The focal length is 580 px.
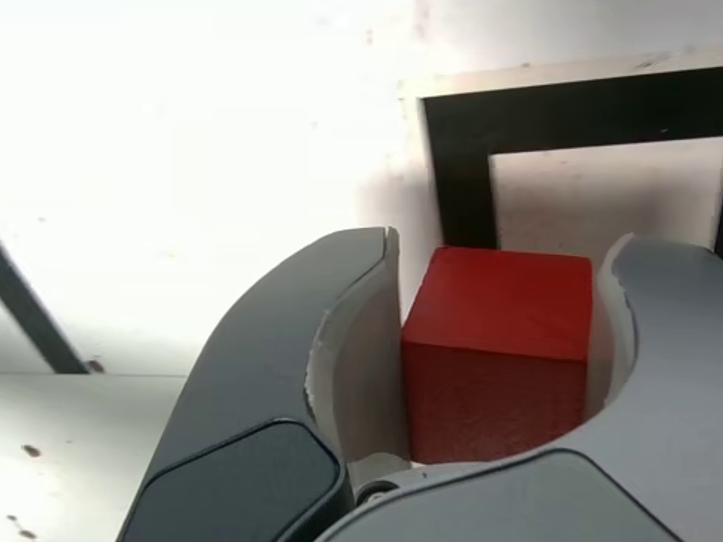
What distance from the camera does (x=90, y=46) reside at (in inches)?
6.74

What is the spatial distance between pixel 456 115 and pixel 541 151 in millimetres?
25

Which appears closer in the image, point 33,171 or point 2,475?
point 33,171

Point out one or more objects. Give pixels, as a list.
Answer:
- red cube (498, 352)

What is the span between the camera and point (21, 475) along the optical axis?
1.147ft

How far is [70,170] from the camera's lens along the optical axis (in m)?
0.200

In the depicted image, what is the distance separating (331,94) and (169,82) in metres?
0.048

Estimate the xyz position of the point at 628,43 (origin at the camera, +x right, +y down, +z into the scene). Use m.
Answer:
(0.064, -0.055, 0.137)

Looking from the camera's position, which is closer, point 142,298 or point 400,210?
point 400,210

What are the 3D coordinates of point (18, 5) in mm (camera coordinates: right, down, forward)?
(-95, -74, 168)

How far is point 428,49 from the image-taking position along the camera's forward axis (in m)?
0.149

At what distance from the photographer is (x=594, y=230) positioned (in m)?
0.169

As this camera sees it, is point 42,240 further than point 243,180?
Yes

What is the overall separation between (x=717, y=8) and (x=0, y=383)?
32.5 centimetres

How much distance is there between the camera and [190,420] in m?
0.077

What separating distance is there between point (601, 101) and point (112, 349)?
21.4 centimetres

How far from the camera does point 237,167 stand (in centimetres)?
18.4

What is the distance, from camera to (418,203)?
17.7 centimetres
